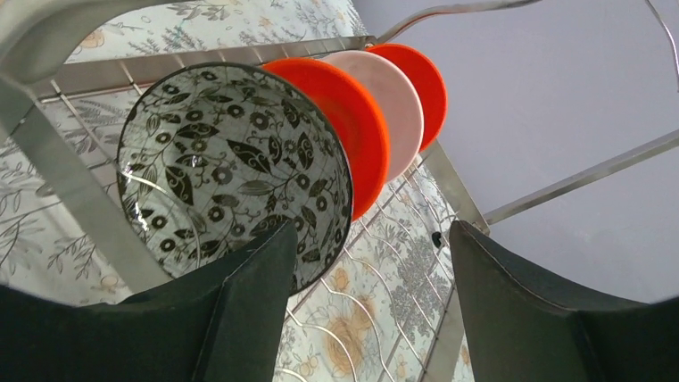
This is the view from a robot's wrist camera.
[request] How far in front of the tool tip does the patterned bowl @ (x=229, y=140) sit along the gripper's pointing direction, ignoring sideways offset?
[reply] 73 mm
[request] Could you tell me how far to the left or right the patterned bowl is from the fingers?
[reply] left: 83 mm
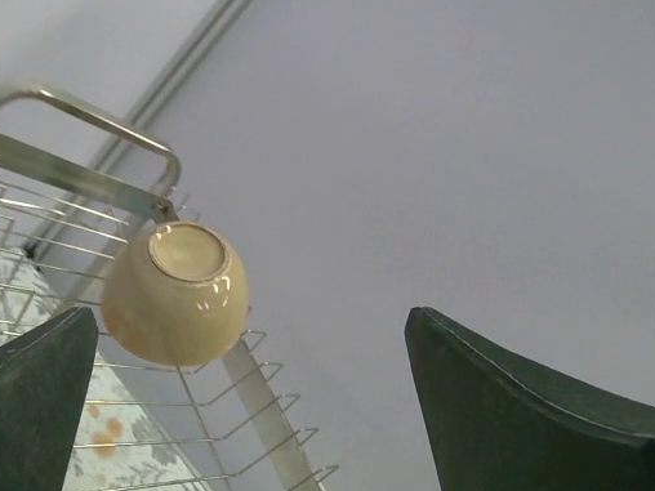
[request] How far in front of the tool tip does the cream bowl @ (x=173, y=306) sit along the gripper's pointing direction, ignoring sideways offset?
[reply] 129 mm
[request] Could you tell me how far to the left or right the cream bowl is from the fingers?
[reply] left: 58 mm
